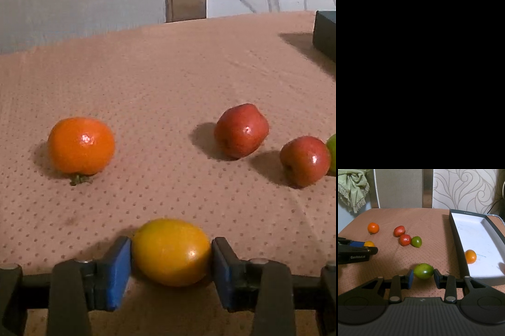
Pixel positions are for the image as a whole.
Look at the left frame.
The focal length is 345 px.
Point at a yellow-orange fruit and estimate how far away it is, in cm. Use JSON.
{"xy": [172, 252], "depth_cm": 13.8}
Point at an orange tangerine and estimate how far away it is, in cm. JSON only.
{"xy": [81, 146], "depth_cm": 19.7}
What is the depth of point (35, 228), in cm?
18.8
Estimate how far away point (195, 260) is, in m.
0.138
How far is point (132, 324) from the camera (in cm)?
14.5
